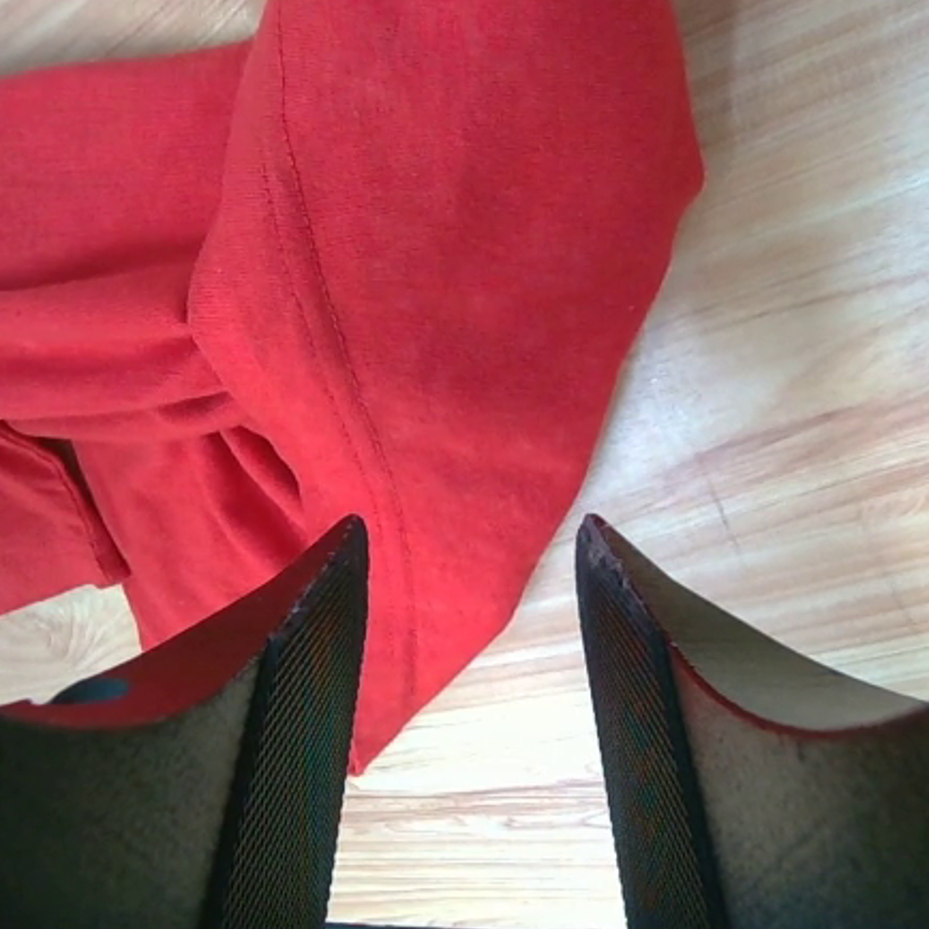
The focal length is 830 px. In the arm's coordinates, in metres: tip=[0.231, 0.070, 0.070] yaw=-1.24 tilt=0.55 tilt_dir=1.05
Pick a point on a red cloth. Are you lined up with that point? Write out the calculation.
Red cloth: at (328, 268)
Going straight down, the gripper lands at: (542, 445)
Offset right in the picture ≈ -0.038 m
Offset up in the picture ≈ 0.041 m
Picture right, in the arm's axes = (cos(yaw), sin(yaw)) = (cos(-1.24), sin(-1.24)) = (0.325, -0.946)
Picture up, in the arm's axes = (-sin(yaw), cos(yaw)) = (0.946, 0.325)
Move = offset right × picture right + offset up × picture up = -0.038 × (0.325, -0.946) + 0.041 × (0.946, 0.325) = (0.026, 0.049) m
Goal = tip + move = (0.231, 0.070) + (0.026, 0.049) = (0.257, 0.119) m
Length of the move = √(0.026² + 0.049²) = 0.055 m
Lined up (within 0.02 m)? 0.055 ≥ 0.02, so no
